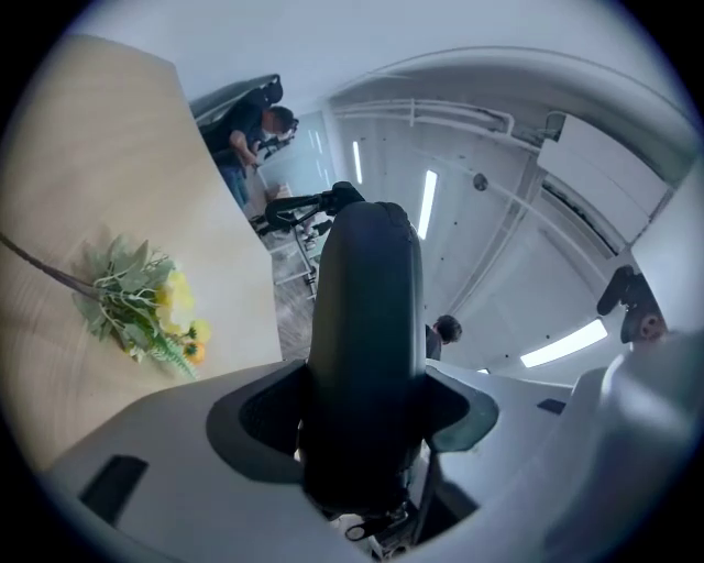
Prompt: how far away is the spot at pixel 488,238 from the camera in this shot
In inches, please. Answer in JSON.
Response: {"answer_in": 87.2}

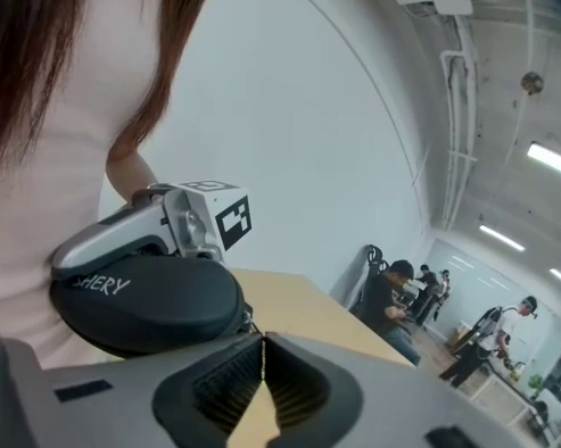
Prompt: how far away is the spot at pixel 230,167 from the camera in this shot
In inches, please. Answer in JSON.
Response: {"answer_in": 25.5}

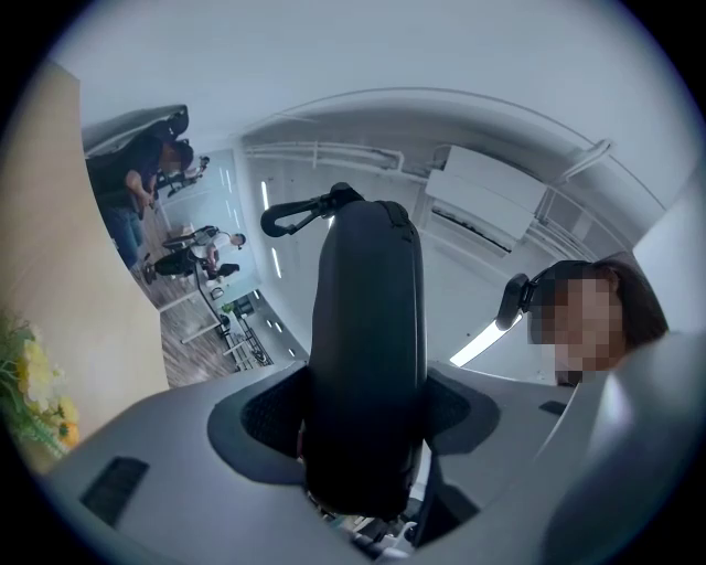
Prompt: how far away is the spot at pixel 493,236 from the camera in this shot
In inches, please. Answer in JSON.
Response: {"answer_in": 49.3}

